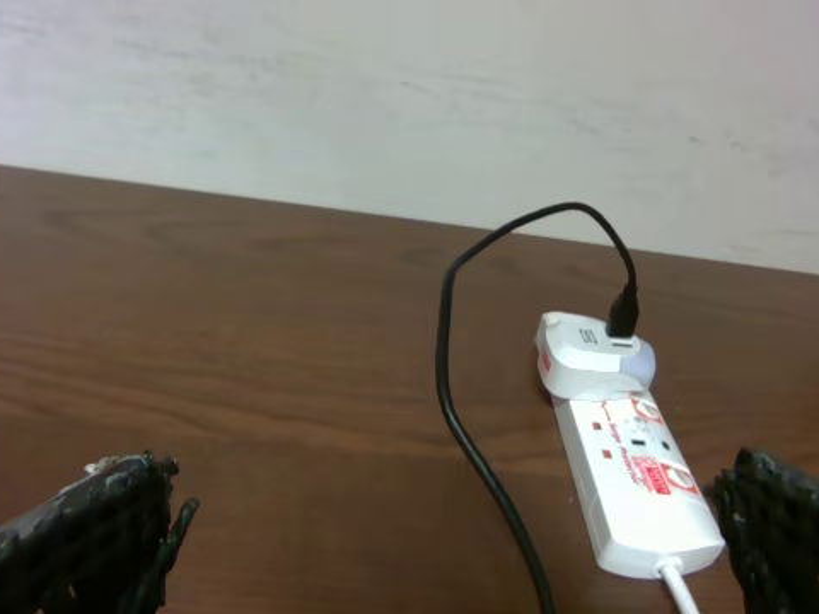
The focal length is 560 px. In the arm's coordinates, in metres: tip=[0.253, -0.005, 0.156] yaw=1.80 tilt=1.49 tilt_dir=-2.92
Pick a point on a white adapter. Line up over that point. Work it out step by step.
White adapter: at (586, 347)
Spot straight below the gripper: below the image
Offset right in the image ≈ 0.103 m
Offset up in the image ≈ 0.220 m
Image right, in the arm's axes = (cos(yaw), sin(yaw)) = (cos(1.80), sin(1.80)) = (-0.227, 0.974)
Image up, in the arm's axes = (-sin(yaw), cos(yaw)) = (-0.974, -0.227)
Move = offset right × image right + offset up × image up = 0.103 × (-0.227, 0.974) + 0.220 × (-0.974, -0.227) = (-0.238, 0.050) m
New position = tip + move = (0.253, -0.005) + (-0.238, 0.050) = (0.015, 0.045) m
Length of the move = √((-0.238)² + 0.050²) = 0.243 m
Lined up already (within 0.02 m)? 0.243 ≥ 0.02, so no
